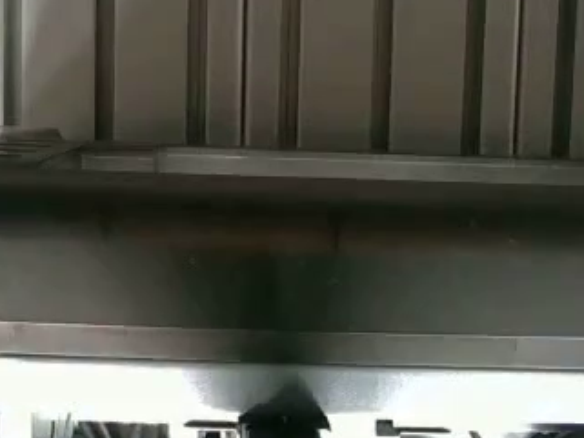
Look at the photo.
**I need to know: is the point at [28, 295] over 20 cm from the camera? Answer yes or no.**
No.

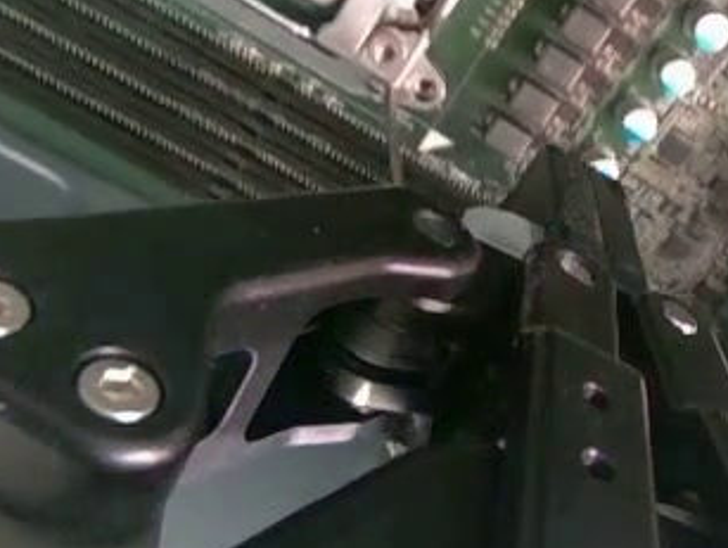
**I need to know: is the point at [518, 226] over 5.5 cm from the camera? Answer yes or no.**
Yes.

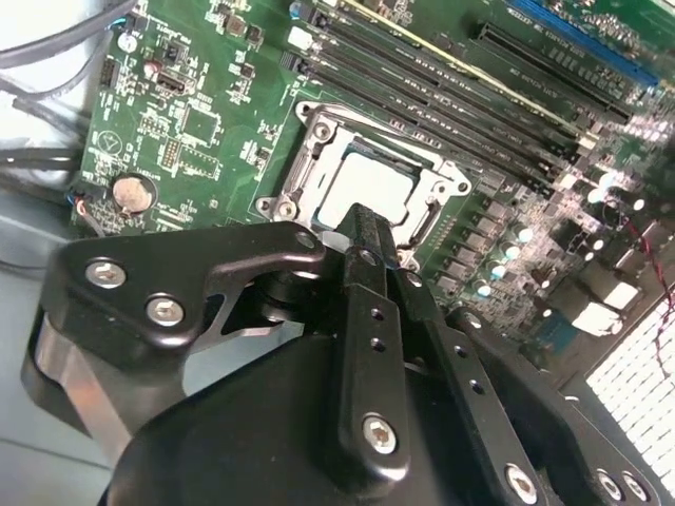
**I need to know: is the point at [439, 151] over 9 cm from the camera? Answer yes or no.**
Yes.

